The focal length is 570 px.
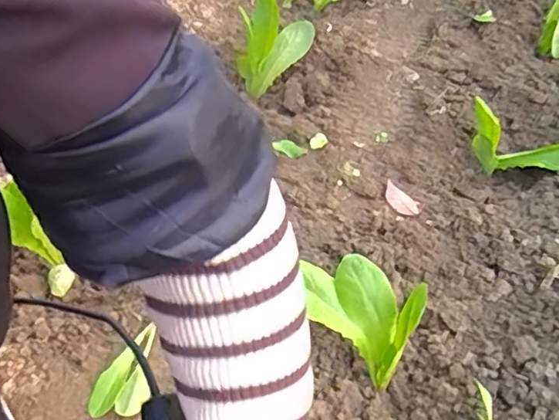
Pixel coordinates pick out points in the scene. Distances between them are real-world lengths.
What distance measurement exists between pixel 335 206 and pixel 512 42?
496mm

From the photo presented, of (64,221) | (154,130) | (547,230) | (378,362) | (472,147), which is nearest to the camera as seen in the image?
(154,130)

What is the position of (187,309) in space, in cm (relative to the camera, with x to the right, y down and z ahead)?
(-4.1, 4.5, 25.4)

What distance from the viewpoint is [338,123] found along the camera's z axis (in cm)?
76.6

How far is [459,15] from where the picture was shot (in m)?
0.971

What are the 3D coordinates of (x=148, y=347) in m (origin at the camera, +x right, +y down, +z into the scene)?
(-0.121, 0.127, 0.522)

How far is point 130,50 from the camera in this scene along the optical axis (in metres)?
0.185

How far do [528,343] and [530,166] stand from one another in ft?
0.899

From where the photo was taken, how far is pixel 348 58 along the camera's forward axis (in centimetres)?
86.2

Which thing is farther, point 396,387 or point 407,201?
point 407,201

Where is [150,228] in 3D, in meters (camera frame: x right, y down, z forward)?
(-0.049, 0.007, 0.218)

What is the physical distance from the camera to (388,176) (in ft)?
2.255

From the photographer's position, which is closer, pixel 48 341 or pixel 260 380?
pixel 260 380

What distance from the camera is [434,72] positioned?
2.824ft

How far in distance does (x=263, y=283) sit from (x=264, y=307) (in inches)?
0.44

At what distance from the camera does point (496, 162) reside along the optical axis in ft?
2.388

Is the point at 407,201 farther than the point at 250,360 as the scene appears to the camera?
Yes

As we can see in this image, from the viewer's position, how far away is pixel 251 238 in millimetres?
246

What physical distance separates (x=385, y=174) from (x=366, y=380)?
269mm

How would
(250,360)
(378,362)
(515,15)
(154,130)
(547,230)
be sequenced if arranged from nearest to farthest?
(154,130) < (250,360) < (378,362) < (547,230) < (515,15)

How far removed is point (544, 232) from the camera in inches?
24.16

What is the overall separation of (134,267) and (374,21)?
87.2 centimetres

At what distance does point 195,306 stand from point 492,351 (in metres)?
0.367
